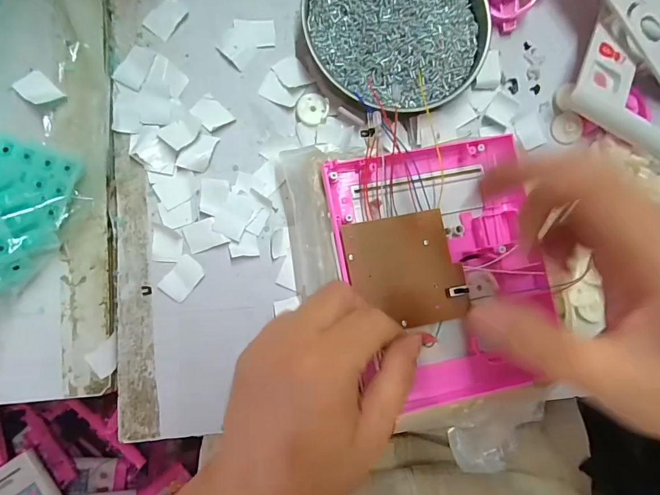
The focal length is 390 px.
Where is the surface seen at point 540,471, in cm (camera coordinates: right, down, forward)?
(19.3, 20.6, 35.9)

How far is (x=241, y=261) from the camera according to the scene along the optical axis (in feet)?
0.914

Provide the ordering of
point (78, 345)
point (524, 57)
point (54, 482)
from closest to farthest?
point (78, 345) → point (524, 57) → point (54, 482)

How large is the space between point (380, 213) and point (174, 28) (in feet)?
0.660

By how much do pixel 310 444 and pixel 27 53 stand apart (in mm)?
307

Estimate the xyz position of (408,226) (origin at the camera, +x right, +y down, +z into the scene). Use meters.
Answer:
(0.052, -0.014, 0.258)

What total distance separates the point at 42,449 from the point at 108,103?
2.083ft

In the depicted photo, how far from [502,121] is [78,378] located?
1.171ft

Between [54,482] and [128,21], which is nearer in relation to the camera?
[128,21]

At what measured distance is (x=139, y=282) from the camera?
27.0 centimetres

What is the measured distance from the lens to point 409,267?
256 mm

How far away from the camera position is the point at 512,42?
0.317 m

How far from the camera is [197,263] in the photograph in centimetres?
27.5

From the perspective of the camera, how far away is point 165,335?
27.0 centimetres

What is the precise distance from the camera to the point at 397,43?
0.287 m

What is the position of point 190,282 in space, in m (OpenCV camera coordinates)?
(-0.098, 0.024, 0.273)

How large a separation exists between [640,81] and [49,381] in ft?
1.567

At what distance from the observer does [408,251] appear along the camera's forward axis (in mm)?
257

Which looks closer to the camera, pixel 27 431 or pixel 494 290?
pixel 494 290

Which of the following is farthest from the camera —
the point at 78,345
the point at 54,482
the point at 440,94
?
the point at 54,482

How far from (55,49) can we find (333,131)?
0.197 metres

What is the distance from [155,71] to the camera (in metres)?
0.273

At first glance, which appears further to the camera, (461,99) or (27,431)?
(27,431)
